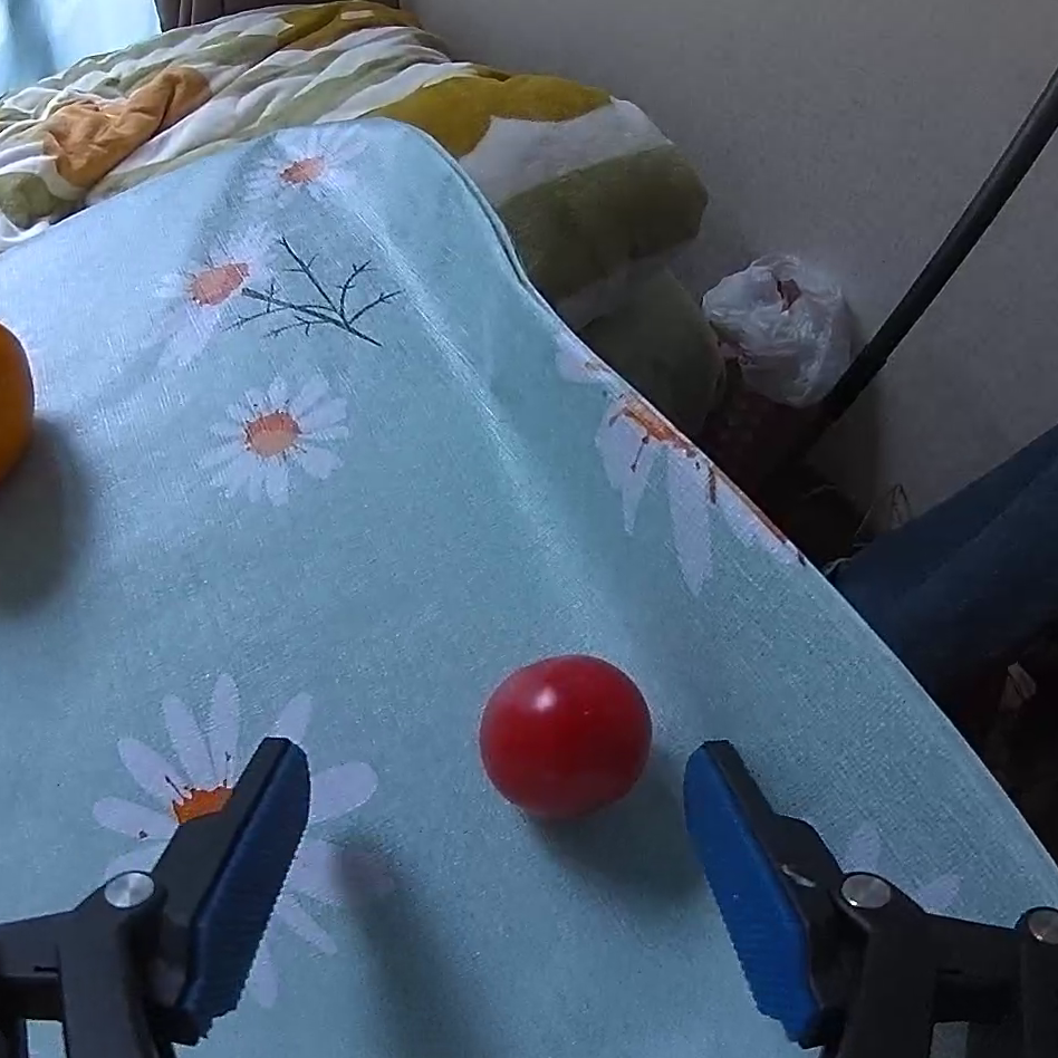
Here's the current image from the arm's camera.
Q: Edge to edge, how wide is the tomato near 567,725? Report lengths in cm. Format: JSON
A: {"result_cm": 3.0}
Q: What distance separates the cloth near 499,1044 from the camera? Report lengths in cm. Format: JSON
A: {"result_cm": 11.0}
Q: dist the cloth near 499,1044 to the tomato near 567,725? Report lengths in cm. Format: JSON
A: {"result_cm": 6.6}
